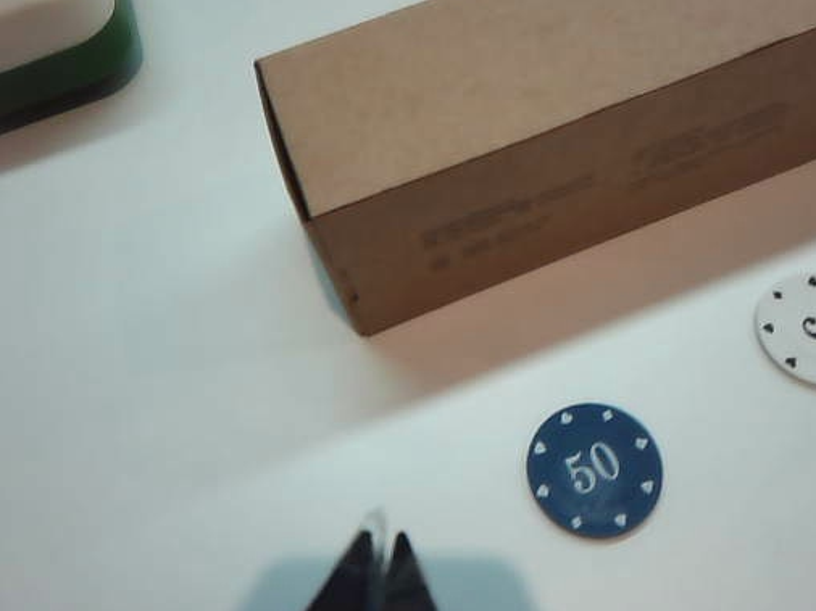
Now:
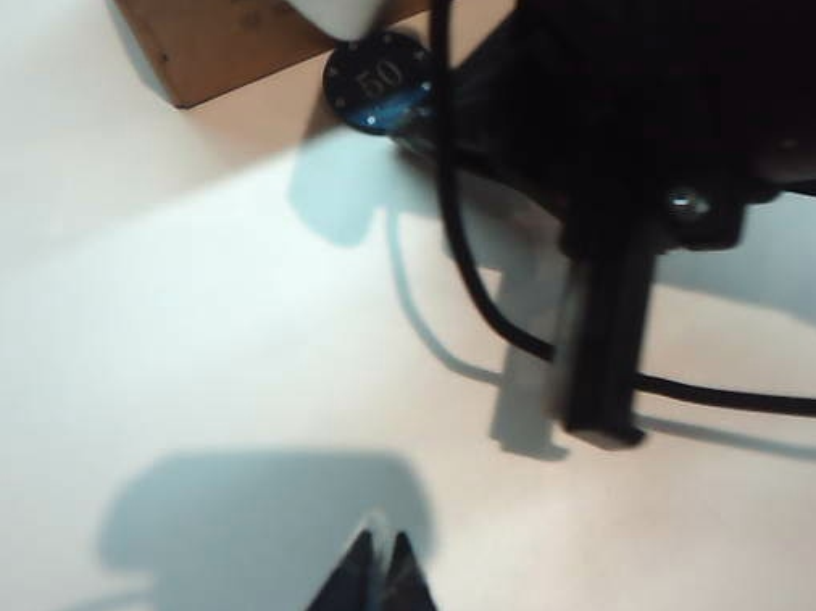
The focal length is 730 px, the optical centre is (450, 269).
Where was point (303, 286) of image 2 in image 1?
[473, 544]
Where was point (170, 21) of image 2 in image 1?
[365, 269]
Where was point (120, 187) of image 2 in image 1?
[299, 415]
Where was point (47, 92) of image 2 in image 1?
[243, 312]
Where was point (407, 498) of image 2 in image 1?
out of view
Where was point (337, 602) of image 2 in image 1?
on the gripper
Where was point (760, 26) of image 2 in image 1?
out of view
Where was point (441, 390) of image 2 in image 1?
out of view
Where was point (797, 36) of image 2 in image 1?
out of view
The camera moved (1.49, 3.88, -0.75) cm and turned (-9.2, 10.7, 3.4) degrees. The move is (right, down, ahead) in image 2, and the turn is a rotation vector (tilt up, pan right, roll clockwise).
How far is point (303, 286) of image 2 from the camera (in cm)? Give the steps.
In image 1: (473, 544)
Lens distortion: small
With the camera's turn undone = (473, 544) rotated by (9.2, -10.7, -3.4) degrees = (350, 421)
Parallax in y = 421 - 286 = 135 px
Pixels from centre = 421 - 269 = 152 px
Depth = (focal length * move down - pixels from centre * move ahead) / parallax = (730 * 3.88 - 152 * (-0.75)) / 135 = (2832.4 - (-114)) / 135 = 2946.4 / 135 = 21.8 cm
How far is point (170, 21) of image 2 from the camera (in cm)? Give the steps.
In image 1: (365, 269)
Lens distortion: small
With the camera's turn undone = (365, 269) rotated by (9.2, -10.7, -3.4) degrees = (216, 158)
Parallax in y = 158 - 21 = 137 px
Pixels from centre = 158 - 269 = -111 px
Depth = (focal length * move down - pixels from centre * move ahead) / parallax = (730 * 3.88 - (-111) * (-0.75)) / 137 = (2832.4 - 83.25) / 137 = 2749.15 / 137 = 20.1 cm
